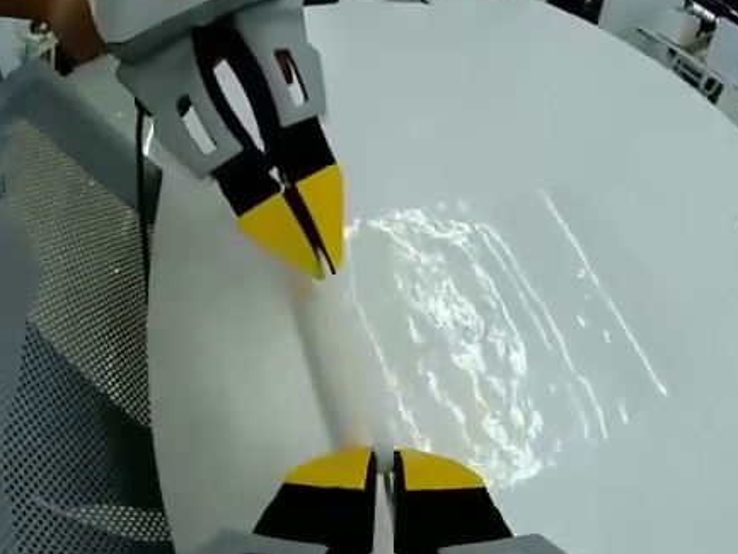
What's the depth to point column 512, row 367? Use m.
Estimated at 0.168 meters.
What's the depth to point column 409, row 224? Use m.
Estimated at 0.224 meters.
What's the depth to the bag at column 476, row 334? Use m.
Estimated at 0.180 meters.
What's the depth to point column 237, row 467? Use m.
Estimated at 0.138 meters.
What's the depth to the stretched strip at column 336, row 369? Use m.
Estimated at 0.168 meters.
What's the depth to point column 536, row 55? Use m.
Estimated at 0.467 meters.
